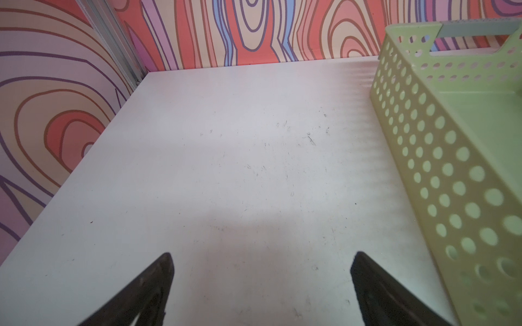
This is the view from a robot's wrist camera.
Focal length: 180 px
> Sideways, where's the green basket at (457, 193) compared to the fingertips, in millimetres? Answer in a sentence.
Taken left-right from the claw, the green basket at (457, 193) is located 139 mm right.
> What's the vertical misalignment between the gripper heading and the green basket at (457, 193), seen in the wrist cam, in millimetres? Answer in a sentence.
To bring the jaws onto the green basket at (457, 193) vertically in the wrist view, the gripper should travel 11 mm up.
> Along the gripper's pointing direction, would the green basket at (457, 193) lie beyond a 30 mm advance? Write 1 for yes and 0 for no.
1
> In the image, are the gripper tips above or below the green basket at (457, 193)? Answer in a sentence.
The gripper tips appear below the green basket at (457, 193) in the image.
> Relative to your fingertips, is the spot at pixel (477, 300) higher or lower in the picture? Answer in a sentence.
In the picture, the spot at pixel (477, 300) appears lower than the fingertips.
